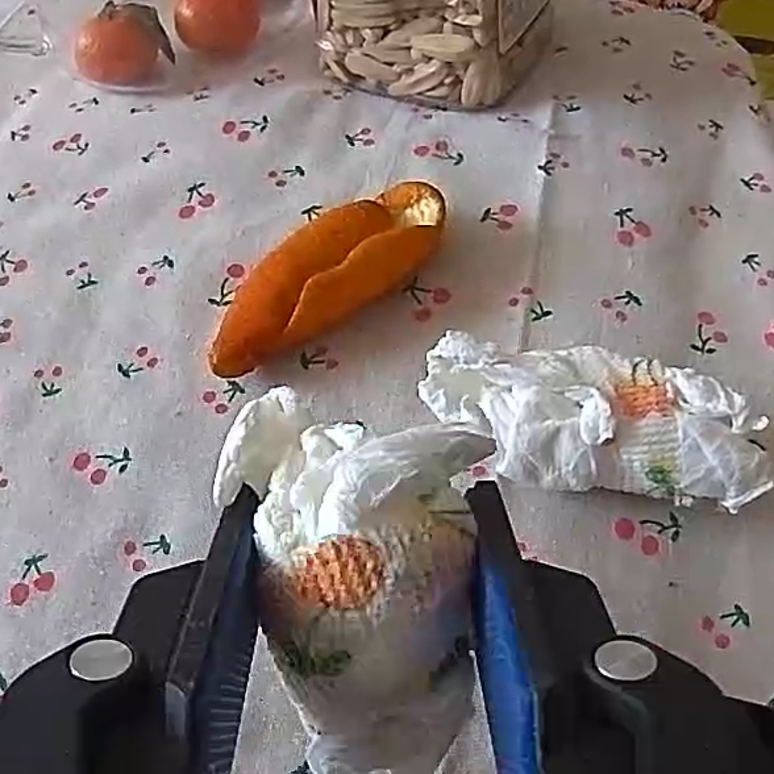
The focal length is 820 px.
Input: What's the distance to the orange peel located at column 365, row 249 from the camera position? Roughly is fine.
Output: 24 centimeters
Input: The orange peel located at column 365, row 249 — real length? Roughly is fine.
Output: 9 centimeters
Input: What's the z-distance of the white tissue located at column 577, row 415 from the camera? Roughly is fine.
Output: 20 centimeters
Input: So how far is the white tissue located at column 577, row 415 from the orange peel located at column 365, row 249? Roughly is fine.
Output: 8 centimeters
